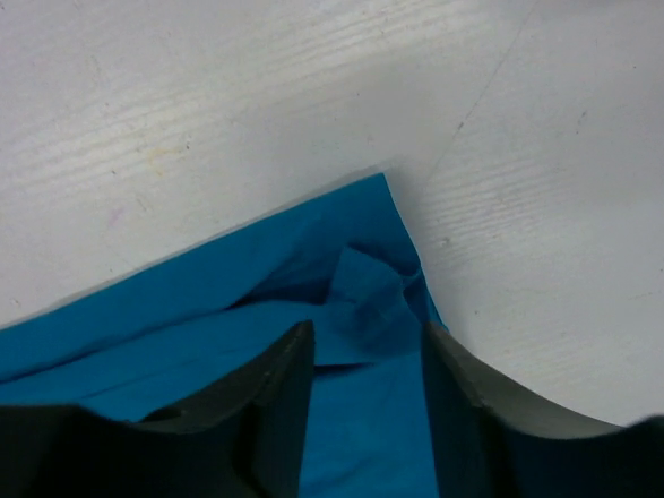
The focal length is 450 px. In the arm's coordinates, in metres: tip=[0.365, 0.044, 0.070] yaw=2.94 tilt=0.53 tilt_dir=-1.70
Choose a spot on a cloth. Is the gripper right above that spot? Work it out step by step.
Cloth: pixel (333, 260)
Spot straight below the gripper: (372, 280)
Error right in the image ≈ -0.018 m
Error up in the image ≈ 0.008 m
Image right, in the arm's axes = (cos(yaw), sin(yaw)) = (cos(2.94), sin(2.94)) = (-0.980, 0.200)
Image up, in the arm's axes = (-sin(yaw), cos(yaw)) = (-0.200, -0.980)
Move = error right × image right + error up × image up = -0.018 × (-0.980, 0.200) + 0.008 × (-0.200, -0.980) = (0.016, -0.011) m
Target = tip + move = (0.365, 0.044) + (0.016, -0.011) = (0.381, 0.033) m
Length of the move = √(0.016² + (-0.011)²) = 0.019 m
Lined up (within 0.02 m)? 0.019 < 0.02, so yes
